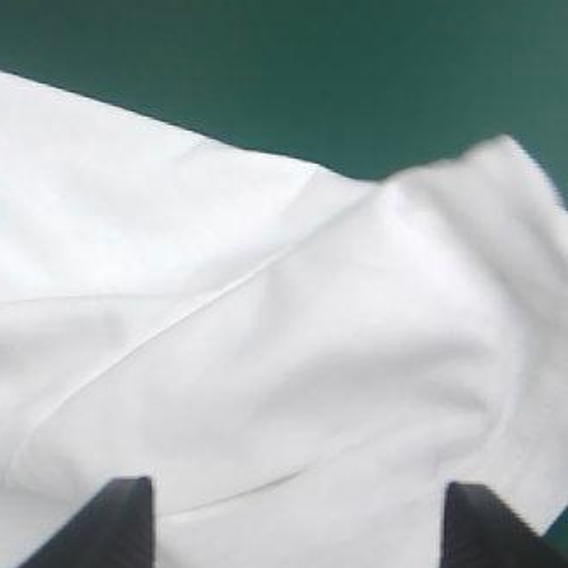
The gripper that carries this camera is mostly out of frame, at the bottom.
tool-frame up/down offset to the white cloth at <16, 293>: Down 26 mm
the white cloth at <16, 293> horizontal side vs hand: Left
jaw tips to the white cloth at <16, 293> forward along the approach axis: 180 mm
